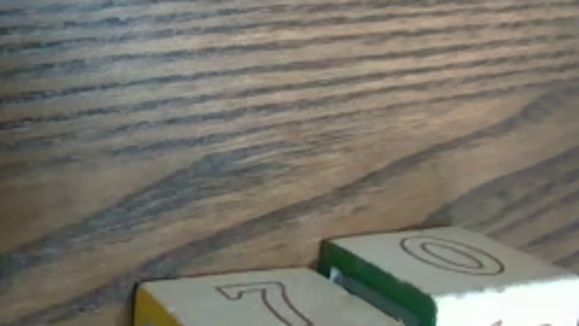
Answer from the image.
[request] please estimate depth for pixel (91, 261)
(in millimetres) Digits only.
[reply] 104
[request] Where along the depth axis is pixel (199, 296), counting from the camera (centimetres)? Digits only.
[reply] 10.4
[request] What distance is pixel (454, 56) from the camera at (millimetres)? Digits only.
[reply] 131
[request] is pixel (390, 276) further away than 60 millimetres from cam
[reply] Yes
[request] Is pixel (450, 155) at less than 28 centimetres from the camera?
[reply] Yes
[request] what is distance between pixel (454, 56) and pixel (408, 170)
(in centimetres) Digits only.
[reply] 2.2
